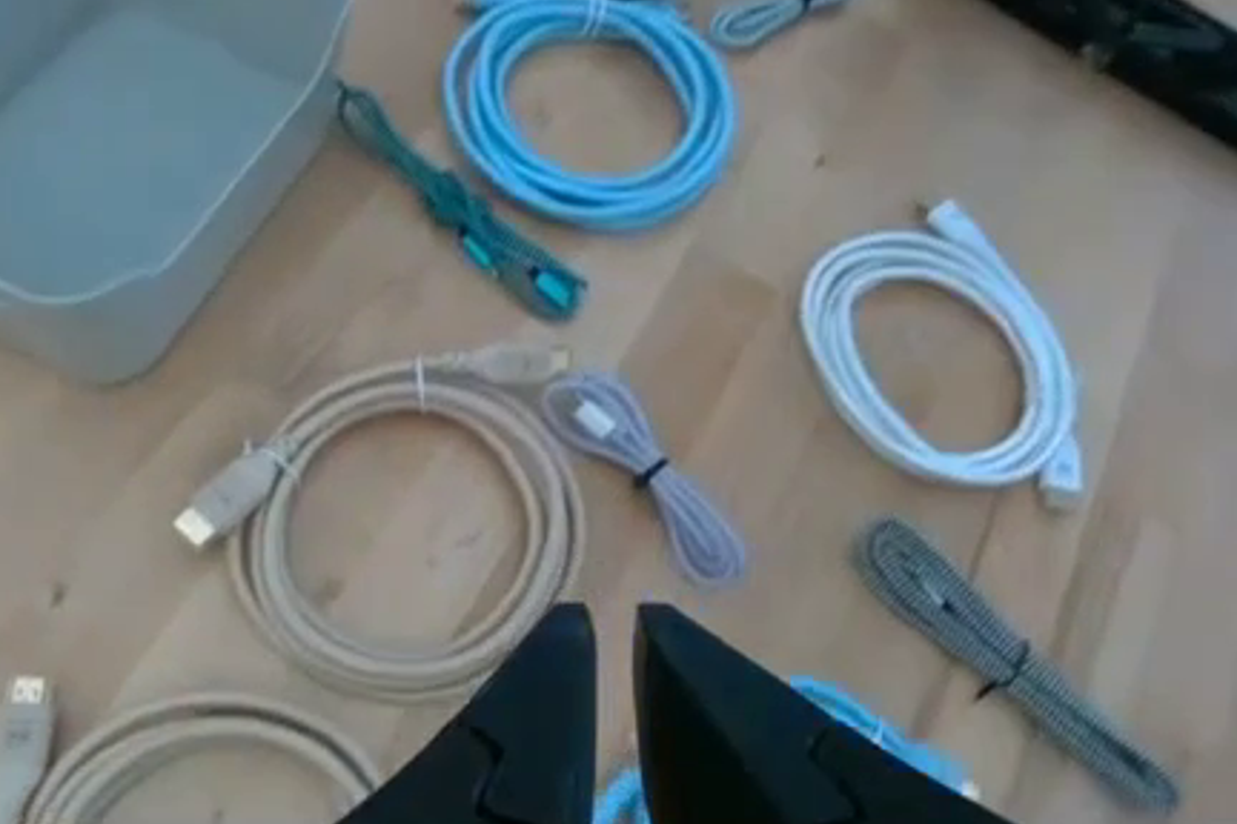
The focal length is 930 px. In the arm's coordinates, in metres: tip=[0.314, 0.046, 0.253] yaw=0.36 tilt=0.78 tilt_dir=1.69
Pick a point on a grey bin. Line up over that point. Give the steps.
Grey bin: at (47, 118)
Where the gripper would land: (389, 797)
Offset right in the image ≈ -0.171 m
Offset up in the image ≈ 0.284 m
Image right, in the arm's axes = (cos(yaw), sin(yaw)) = (cos(0.36), sin(0.36)) = (0.936, 0.352)
Image up, in the arm's axes = (-sin(yaw), cos(yaw)) = (-0.352, 0.936)
Move = offset right × image right + offset up × image up = -0.171 × (0.936, 0.352) + 0.284 × (-0.352, 0.936) = (-0.260, 0.206) m
Target = tip + move = (0.314, 0.046) + (-0.260, 0.206) = (0.054, 0.252) m
Length of the move = √((-0.260)² + 0.206²) = 0.332 m
Already lined up (within 0.02 m)? 0.332 ≥ 0.02, so no
